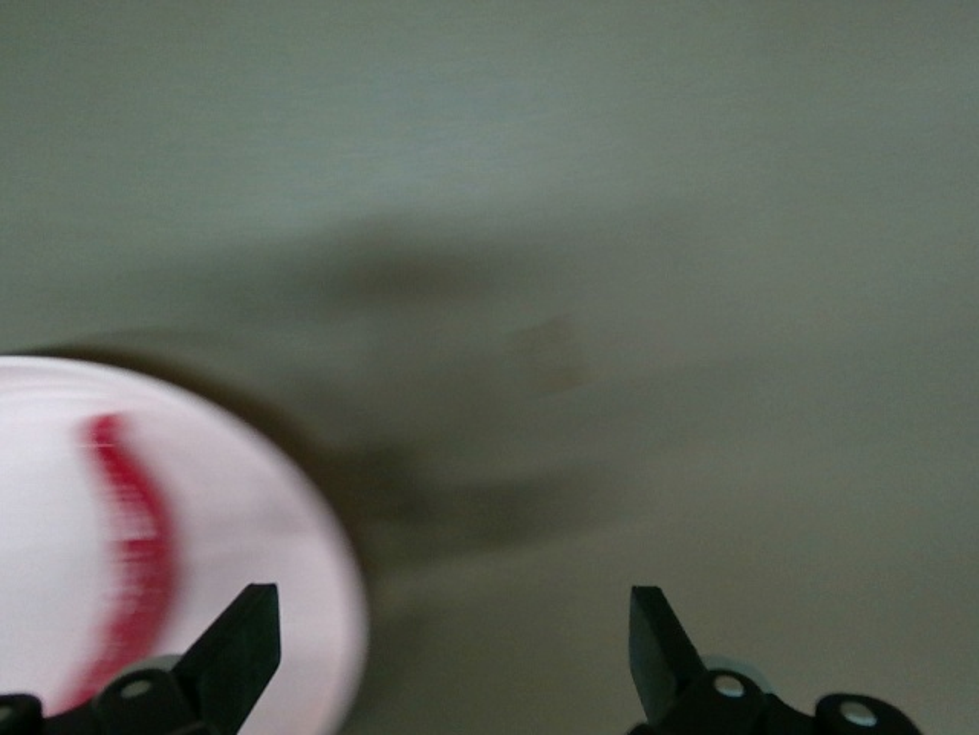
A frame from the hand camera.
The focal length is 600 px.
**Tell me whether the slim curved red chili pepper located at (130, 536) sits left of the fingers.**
Yep

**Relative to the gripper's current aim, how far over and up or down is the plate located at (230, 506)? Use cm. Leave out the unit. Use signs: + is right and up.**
[-8.8, 0.8]

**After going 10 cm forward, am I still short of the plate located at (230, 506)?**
Nope

